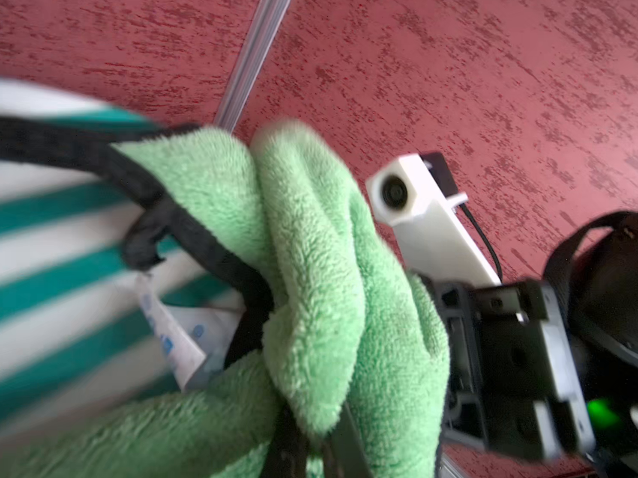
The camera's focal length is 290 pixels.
Query: Need depth of the surface at (x=292, y=134) from the camera. A rough figure will do.
Result: 113 millimeters
Query: Give me the range from the camera to the surface at (x=377, y=425). A rough figure will do.
Result: 84 millimeters
Query: Of the surface at (x=299, y=307) and the surface at (x=574, y=42), which lies nearer to the camera?
Result: The surface at (x=299, y=307)
Query: Would the surface at (x=636, y=129) be more than 200 millimeters from the camera in this shot? Reply YES or NO.
Result: YES
Query: Distance between the surface at (x=377, y=425) and the surface at (x=325, y=462) please
A rough figure will do.
Result: 24 millimeters
Query: If I'm looking through this camera, how far away is the surface at (x=275, y=476)? A rough figure will do.
Result: 60 millimeters
